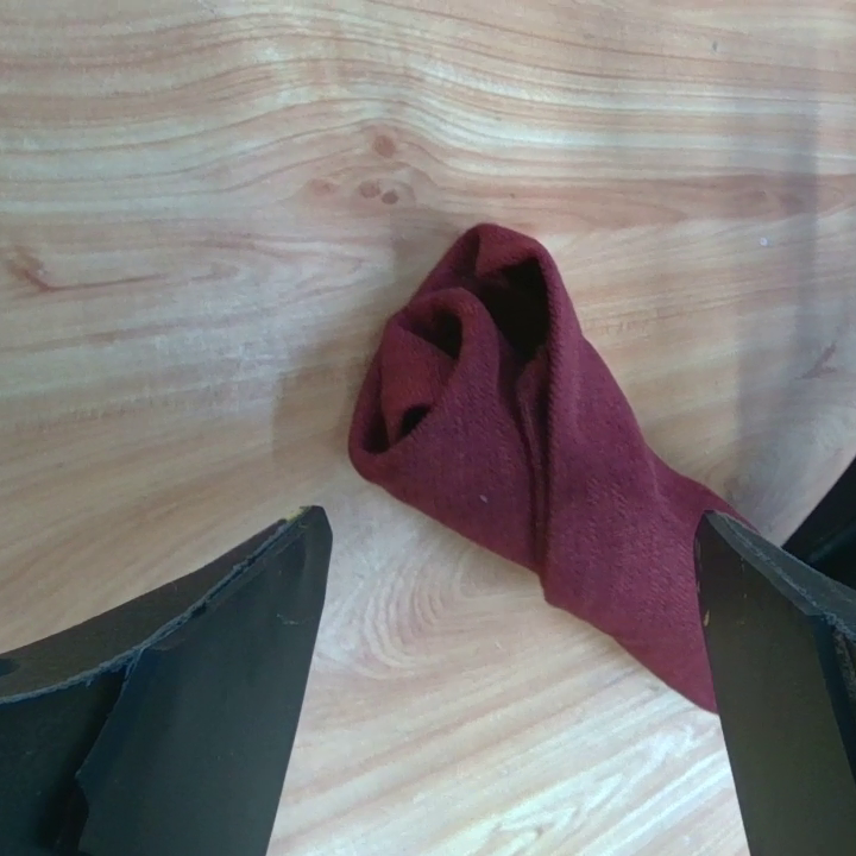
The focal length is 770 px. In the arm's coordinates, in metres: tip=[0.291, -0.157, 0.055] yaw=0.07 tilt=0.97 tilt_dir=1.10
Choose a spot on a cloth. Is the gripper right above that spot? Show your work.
Cloth: at (496, 435)
Going straight down, the gripper lands at: (418, 505)
Offset right in the picture ≈ 0.016 m
Offset up in the picture ≈ 0.016 m
Picture right, in the arm's axes = (cos(yaw), sin(yaw)) = (cos(0.07), sin(0.07)) = (0.998, 0.070)
Picture up, in the arm's axes = (-sin(yaw), cos(yaw)) = (-0.070, 0.998)
Move = offset right × picture right + offset up × picture up = 0.016 × (0.998, 0.070) + 0.016 × (-0.070, 0.998) = (0.015, 0.017) m
Target = tip + move = (0.291, -0.157) + (0.015, 0.017) = (0.306, -0.140) m
Distance to move = √(0.015² + 0.017²) = 0.023 m
Lined up (within 0.02 m)? 0.023 ≥ 0.02, so no
